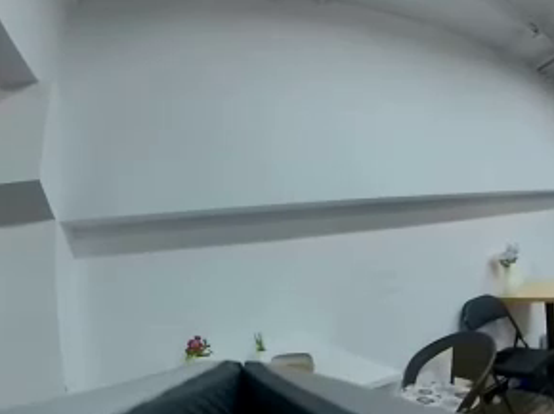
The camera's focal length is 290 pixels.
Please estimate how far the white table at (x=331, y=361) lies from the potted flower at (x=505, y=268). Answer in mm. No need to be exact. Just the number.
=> 1632
